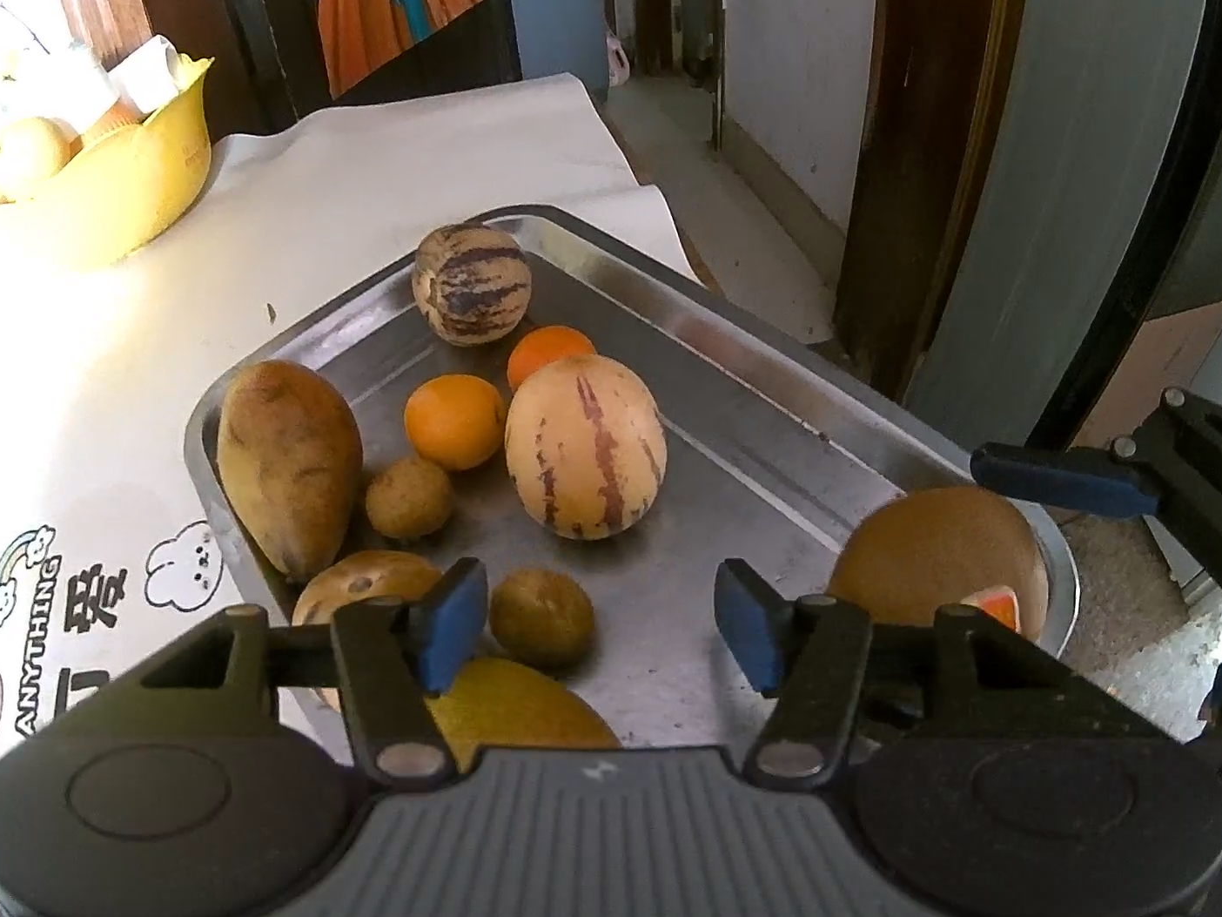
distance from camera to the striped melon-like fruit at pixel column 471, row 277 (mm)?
Roughly 233 mm.
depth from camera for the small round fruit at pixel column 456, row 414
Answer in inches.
Somewhere near 8 in.
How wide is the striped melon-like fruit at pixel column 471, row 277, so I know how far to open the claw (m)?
I'd put it at 0.05 m.
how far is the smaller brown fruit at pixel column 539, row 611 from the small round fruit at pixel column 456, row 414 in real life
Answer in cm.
7 cm
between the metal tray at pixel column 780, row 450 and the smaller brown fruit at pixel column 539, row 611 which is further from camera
The metal tray, I'd say.
